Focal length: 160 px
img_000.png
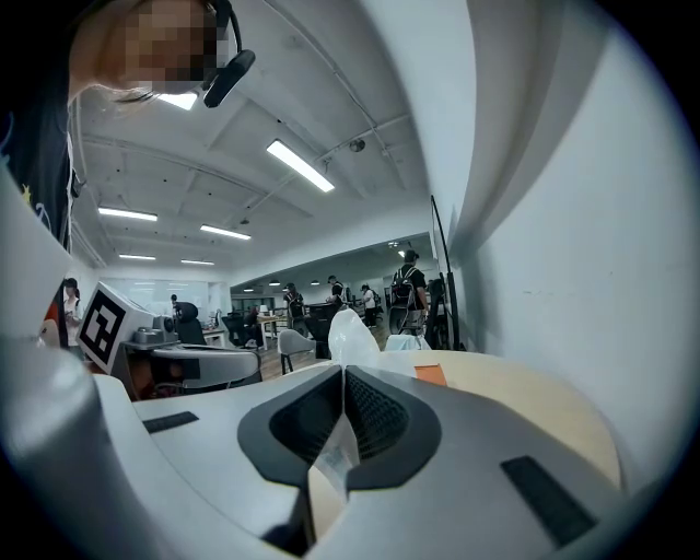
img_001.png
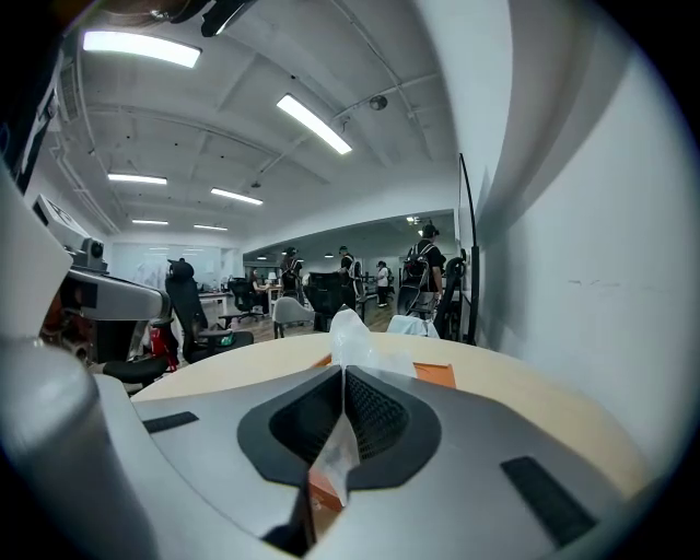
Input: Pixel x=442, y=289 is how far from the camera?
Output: 1.76 meters
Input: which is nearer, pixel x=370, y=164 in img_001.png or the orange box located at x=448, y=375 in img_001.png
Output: The orange box located at x=448, y=375 in img_001.png
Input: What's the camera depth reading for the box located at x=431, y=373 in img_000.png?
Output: 0.40 meters
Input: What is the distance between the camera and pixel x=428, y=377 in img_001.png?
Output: 0.26 meters
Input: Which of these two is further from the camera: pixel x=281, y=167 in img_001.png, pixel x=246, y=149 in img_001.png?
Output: Pixel x=281, y=167 in img_001.png
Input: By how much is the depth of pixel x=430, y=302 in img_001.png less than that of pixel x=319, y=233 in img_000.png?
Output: 2.38 meters
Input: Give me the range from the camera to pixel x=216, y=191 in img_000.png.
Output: 2.86 meters
